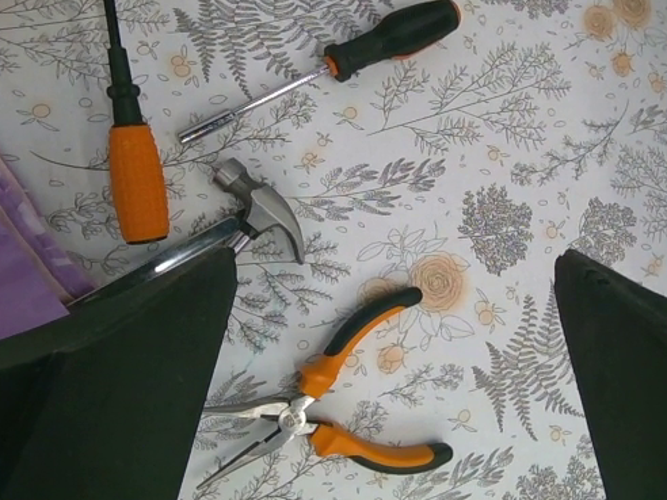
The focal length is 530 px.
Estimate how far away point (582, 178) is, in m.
0.403
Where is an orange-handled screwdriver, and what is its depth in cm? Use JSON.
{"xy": [138, 191], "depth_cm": 27.7}
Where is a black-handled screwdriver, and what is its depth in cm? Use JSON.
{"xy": [416, 27], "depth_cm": 33.8}
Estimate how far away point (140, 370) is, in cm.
9.6
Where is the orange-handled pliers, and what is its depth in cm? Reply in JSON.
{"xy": [331, 441], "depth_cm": 30.2}
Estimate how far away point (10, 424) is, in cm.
6.4
